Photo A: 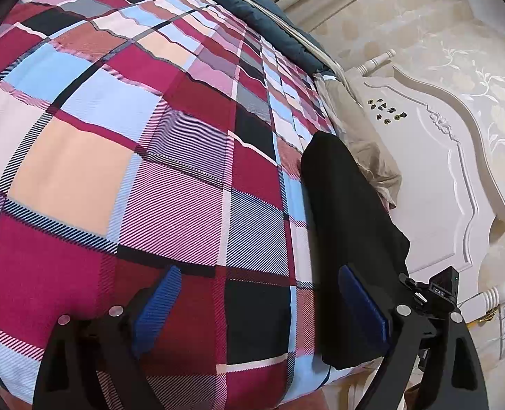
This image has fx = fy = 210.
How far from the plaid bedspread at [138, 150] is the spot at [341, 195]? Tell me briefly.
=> 0.186 m
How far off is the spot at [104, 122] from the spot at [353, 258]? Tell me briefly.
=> About 0.223 m apart.
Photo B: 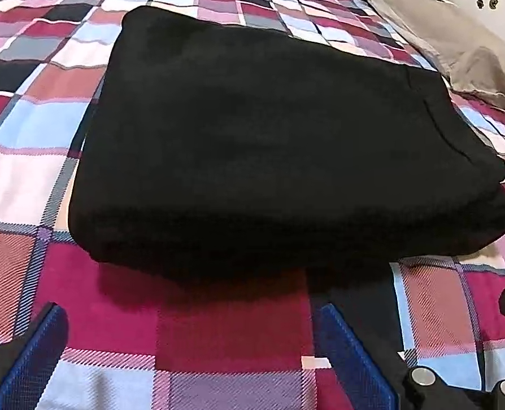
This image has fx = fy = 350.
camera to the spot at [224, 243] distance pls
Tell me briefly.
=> It's about 0.143 m away.
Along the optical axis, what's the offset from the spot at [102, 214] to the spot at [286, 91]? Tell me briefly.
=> 0.091 m more distance.
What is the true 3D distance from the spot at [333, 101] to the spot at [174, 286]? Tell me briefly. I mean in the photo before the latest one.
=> Estimated: 0.787 m.
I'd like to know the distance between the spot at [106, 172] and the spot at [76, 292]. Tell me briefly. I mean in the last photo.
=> Around 0.063 m, point to point.
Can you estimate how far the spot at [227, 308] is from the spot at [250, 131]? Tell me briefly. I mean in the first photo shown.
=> Just about 0.172 m.
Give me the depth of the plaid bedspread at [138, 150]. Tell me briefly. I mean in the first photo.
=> 0.114 m or so.
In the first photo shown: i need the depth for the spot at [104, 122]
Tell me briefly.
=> 0.100 m, roughly.
